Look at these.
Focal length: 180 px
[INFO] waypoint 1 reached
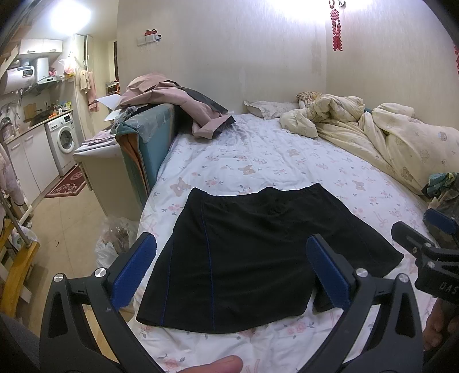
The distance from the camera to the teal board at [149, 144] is 0.433 m.
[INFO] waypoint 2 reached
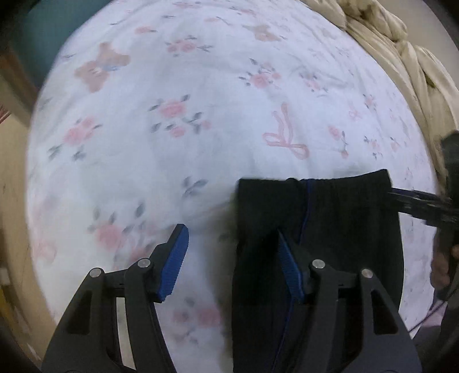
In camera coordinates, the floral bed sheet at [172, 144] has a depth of 0.132 m.
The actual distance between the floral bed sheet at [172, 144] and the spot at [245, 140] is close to 0.061 m.
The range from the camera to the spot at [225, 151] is 0.141 m.
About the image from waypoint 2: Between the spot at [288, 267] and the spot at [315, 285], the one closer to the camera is the spot at [315, 285].
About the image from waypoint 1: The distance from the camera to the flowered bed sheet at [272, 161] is 0.647 m.
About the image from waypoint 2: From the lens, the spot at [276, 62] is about 0.189 m away.
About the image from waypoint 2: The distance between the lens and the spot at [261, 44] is 0.193 m.
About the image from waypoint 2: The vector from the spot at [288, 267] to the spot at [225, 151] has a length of 0.098 m.
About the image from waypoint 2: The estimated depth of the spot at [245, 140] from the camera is 0.148 m.
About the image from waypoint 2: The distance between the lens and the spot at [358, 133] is 0.196 m.
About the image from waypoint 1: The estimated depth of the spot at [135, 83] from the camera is 1.033 m.
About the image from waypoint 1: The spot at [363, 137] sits 0.709 m from the camera.
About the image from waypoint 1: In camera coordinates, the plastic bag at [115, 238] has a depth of 0.694 m.
